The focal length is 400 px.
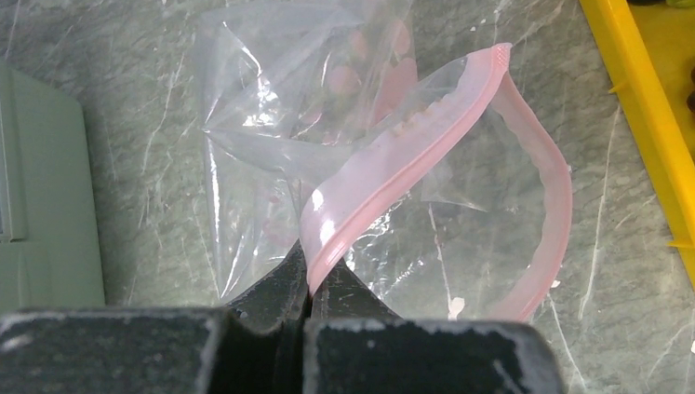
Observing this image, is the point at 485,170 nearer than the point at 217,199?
Yes

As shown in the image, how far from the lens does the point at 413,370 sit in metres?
0.032

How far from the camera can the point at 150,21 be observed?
419 mm

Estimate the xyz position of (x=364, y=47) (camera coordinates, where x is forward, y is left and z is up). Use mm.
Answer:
(359, -15, 134)

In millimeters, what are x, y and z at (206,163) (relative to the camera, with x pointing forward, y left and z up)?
(392, 140, 33)

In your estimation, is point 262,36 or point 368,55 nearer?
point 368,55

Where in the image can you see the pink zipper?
(409,143)

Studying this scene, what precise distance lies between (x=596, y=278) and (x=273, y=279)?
31.7cm

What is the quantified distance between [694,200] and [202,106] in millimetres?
404

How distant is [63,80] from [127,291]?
0.812ft

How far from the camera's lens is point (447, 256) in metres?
0.347

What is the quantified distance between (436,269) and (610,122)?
0.185 metres

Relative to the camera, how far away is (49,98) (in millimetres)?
373

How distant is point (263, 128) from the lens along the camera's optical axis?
0.378 meters

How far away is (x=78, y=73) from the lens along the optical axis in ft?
1.420

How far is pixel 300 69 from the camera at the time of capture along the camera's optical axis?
36.5 cm

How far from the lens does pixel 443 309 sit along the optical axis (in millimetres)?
345

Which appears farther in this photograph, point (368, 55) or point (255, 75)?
point (255, 75)
